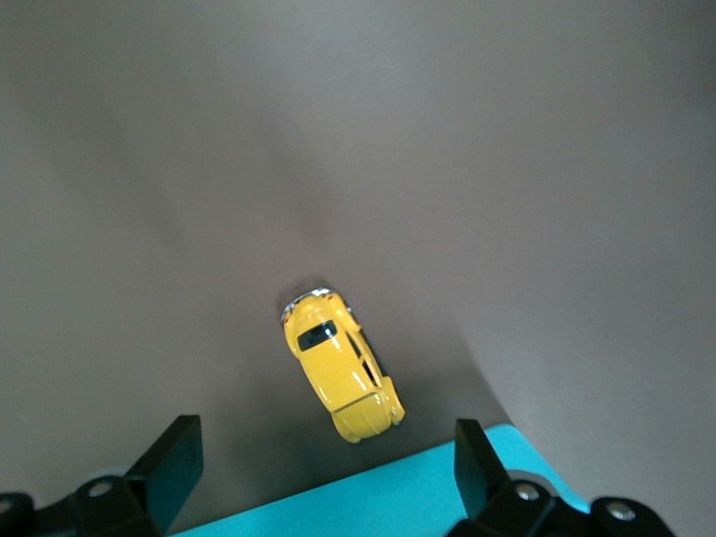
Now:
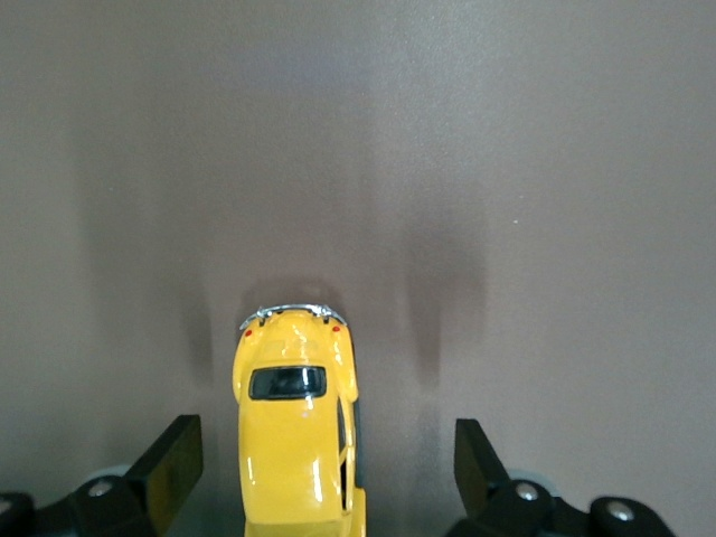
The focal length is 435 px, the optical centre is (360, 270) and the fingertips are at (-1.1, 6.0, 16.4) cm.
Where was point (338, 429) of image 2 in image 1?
[353, 347]
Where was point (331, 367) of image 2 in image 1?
[336, 318]
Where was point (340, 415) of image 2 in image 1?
[351, 340]
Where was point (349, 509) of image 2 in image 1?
[380, 386]
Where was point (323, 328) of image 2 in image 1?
[323, 300]
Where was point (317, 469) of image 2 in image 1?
[352, 371]
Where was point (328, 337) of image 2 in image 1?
[328, 303]
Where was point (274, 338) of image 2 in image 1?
[301, 317]
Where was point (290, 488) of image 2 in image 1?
[343, 385]
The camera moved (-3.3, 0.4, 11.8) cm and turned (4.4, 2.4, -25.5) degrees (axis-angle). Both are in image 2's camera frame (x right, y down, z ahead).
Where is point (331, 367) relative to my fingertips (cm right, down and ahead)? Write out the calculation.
Same point in image 1: (336, 318)
Lens distortion: small
Corrected for the turn = (336, 318) rotated by (-4.4, -2.4, 25.5) degrees = (292, 332)
Disparity in x = 292 - 331 = -39 px
Pixels from centre = 292 - 360 = -68 px
Depth = (focal length * move right - pixels from centre * move ahead) / disparity = (435 * (-3.3) - (-68) * 11.8) / (-39) = (-1435.5 - (-802.4)) / (-39) = -633.1 / (-39) = 16.2 cm
Right of the camera = (x - centre x) * depth / focal length = (331 - 360) * 16.2 / 435 = -1.1 cm
Down from the camera = (y - centre y) * depth / focal length = (367 - 270) * 16.2 / 435 = 3.6 cm
Offset = (right, down, depth) - fingertips = (-1.1, 3.6, 16.2) - (-1.1, 6.0, 16.4) = (0.0, -2.4, -0.2) cm
Between the fingers? no
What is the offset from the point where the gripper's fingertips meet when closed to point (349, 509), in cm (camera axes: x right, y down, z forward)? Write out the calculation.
Same point in image 1: (380, 386)
Lens distortion: small
Corrected for the turn = (380, 386) rotated by (-4.4, -2.4, 25.5) degrees = (302, 415)
Disparity in y = 415 - 509 = -94 px
Pixels from centre = 415 - 270 = 145 px
Depth = (focal length * move down - pixels from centre * move ahead) / disparity = (435 * 0.4 - 145 * 11.8) / (-94) = (174 - 1711) / (-94) = -1537 / (-94) = 16.4 cm
Right of the camera = (x - centre x) * depth / focal length = (349 - 360) * 16.4 / 435 = -0.4 cm
Down from the camera = (y - centre y) * depth / focal length = (509 - 270) * 16.4 / 435 = 9.0 cm
Offset = (right, down, depth) - fingertips = (-0.4, 9.0, 16.4) - (-1.1, 6.0, 16.4) = (0.7, 3.0, 0.0) cm
Between the fingers? no
